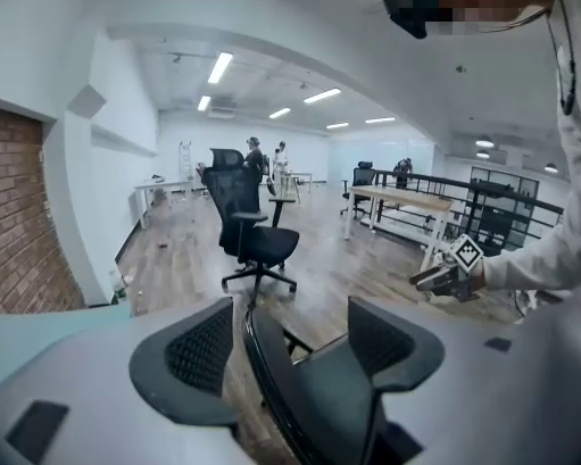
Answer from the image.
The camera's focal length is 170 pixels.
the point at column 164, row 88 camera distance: 3061 mm
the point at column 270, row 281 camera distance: 1633 mm
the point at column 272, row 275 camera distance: 1504 mm
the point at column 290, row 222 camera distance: 3208 mm
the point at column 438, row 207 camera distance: 1342 mm
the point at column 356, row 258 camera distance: 2032 mm
